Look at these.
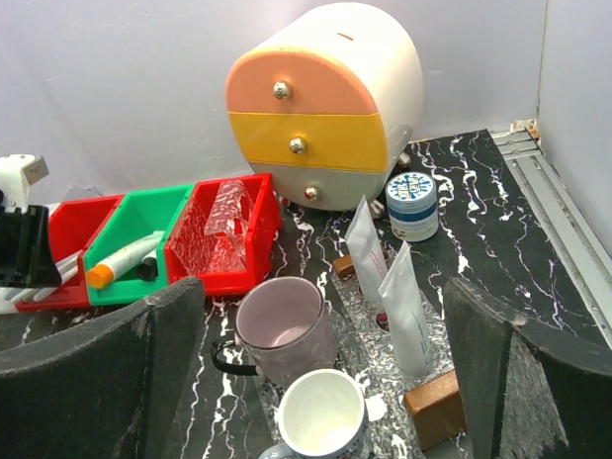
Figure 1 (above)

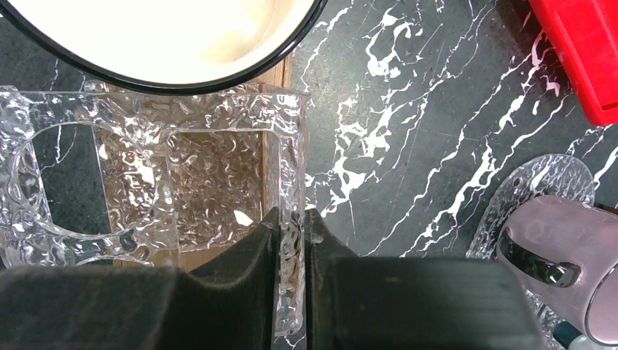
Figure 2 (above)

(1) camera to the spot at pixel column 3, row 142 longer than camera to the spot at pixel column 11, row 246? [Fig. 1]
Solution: Yes.
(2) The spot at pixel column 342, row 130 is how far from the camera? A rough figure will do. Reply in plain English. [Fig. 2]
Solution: About 22 cm.
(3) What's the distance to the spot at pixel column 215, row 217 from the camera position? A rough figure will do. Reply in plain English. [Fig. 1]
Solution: Somewhere near 54 cm.
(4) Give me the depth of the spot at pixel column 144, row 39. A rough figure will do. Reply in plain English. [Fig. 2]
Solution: About 8 cm.
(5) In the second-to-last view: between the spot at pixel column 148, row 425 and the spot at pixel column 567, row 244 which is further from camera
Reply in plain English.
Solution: That would be the spot at pixel column 567, row 244.
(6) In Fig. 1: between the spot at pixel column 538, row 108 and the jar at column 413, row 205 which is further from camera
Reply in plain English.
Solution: I'd go with the spot at pixel column 538, row 108.
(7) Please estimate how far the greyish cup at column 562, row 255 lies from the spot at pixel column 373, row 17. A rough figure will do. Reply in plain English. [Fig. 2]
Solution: About 21 cm, straight-line.
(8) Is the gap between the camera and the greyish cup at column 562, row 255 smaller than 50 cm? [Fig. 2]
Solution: Yes.
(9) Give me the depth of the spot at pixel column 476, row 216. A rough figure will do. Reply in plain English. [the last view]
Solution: Roughly 28 cm from the viewpoint.
